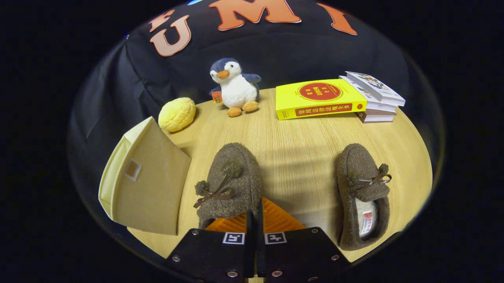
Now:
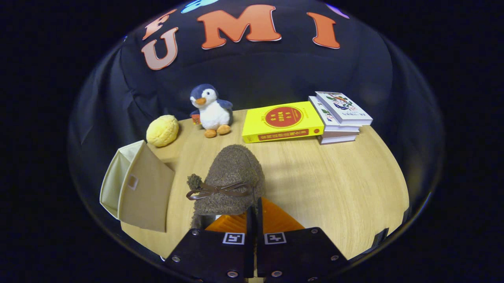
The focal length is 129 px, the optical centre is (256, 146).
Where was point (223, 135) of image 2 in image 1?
[250, 112]
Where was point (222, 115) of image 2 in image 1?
[249, 90]
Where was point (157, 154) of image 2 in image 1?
[171, 138]
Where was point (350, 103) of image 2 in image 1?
[381, 84]
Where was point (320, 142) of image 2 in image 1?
[363, 120]
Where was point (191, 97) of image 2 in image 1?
[211, 71]
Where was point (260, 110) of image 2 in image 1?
[291, 85]
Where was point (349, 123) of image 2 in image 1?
[387, 102]
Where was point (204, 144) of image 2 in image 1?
[227, 124]
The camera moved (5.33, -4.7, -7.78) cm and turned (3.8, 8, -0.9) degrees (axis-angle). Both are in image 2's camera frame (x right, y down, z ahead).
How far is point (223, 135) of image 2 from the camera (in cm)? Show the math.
In image 1: (250, 112)
Lens distortion: too large to triangulate
Estimated depth ≈ 49.1 cm
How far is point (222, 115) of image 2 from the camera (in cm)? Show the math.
In image 1: (249, 90)
Lens distortion: too large to triangulate
Estimated depth ≈ 45.8 cm
